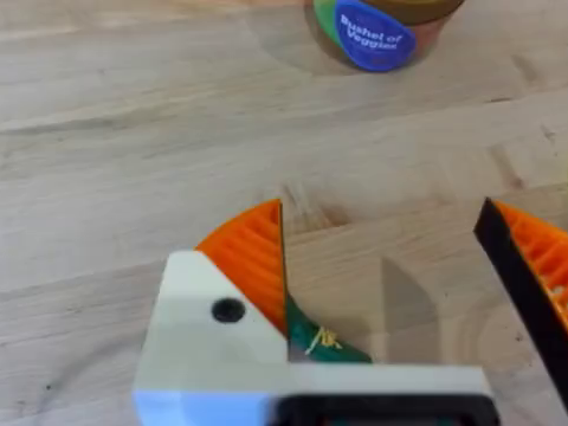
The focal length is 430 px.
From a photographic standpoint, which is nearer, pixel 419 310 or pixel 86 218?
pixel 86 218

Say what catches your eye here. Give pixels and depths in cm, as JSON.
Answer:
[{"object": "vegetable", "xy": [318, 341], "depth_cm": 31.5}]

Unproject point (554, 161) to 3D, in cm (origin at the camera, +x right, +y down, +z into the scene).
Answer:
(28.7, -5.5, 46.1)

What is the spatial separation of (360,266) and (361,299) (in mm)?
29

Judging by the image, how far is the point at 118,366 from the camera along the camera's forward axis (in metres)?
0.328

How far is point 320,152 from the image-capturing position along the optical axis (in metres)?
0.404

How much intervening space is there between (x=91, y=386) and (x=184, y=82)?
26.3 centimetres

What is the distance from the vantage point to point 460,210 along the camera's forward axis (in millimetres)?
425

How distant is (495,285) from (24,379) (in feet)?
1.343

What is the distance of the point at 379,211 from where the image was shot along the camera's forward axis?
0.405 m

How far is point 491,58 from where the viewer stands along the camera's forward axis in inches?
18.60

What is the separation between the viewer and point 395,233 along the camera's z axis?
1.326 feet

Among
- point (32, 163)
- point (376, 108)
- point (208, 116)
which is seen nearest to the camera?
point (32, 163)

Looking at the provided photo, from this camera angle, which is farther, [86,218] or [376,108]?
[376,108]

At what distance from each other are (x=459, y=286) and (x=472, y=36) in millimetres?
274

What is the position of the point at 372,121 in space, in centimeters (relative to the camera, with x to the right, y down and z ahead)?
(8.6, -9.0, 42.4)

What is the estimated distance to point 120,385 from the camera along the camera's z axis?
32.5 cm

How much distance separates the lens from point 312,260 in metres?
0.380
